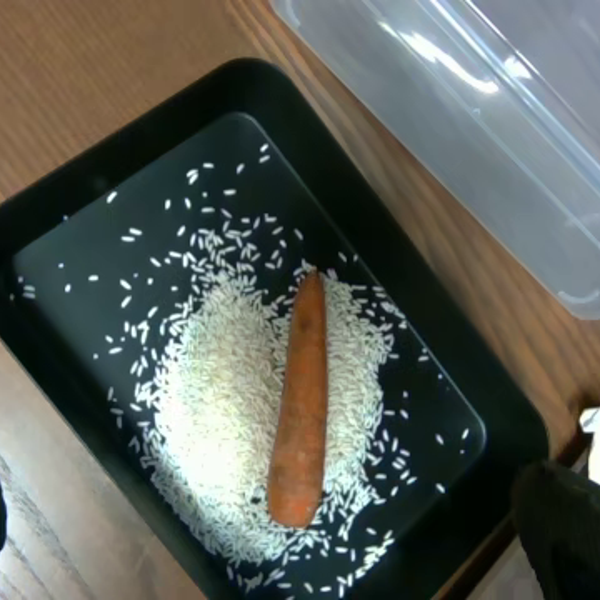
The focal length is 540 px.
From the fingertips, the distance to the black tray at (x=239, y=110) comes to 25.3 centimeters.
